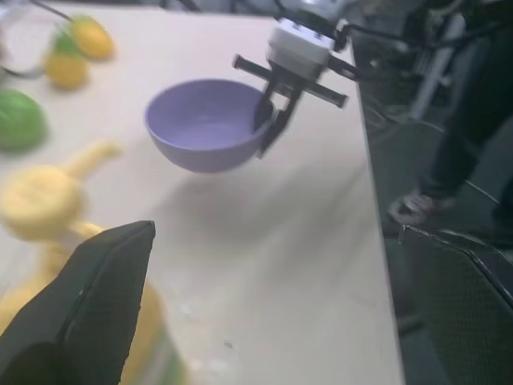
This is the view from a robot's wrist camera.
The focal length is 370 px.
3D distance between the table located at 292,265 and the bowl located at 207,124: 7.1 in
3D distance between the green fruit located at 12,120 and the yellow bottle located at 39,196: 14.2 in
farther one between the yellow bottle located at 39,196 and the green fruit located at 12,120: the green fruit
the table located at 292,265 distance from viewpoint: 14.1 in
